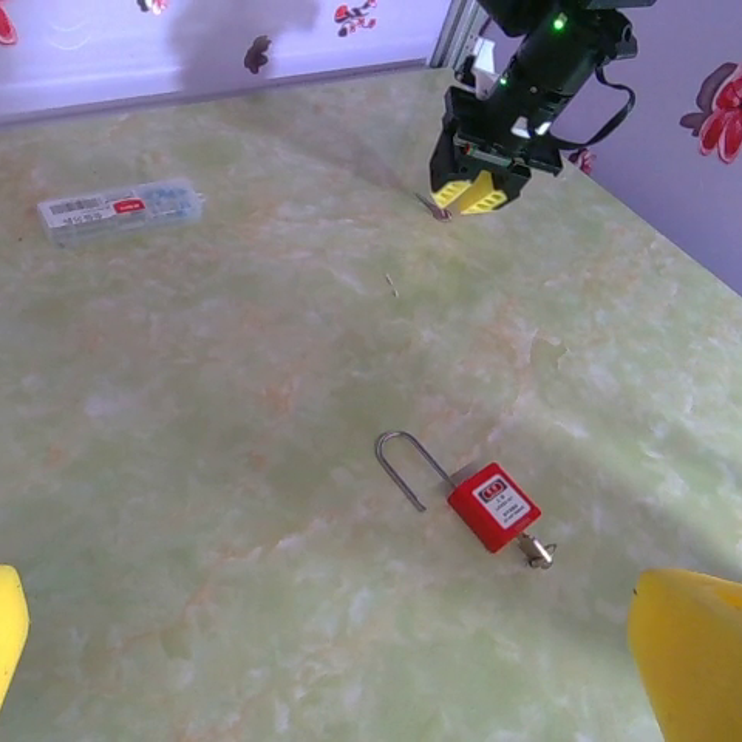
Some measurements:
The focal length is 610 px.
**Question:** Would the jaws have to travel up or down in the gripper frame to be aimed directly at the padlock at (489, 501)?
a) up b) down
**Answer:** b

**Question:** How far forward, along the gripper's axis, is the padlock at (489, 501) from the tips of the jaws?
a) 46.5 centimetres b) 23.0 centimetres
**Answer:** b

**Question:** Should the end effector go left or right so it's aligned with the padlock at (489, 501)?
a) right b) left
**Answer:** a

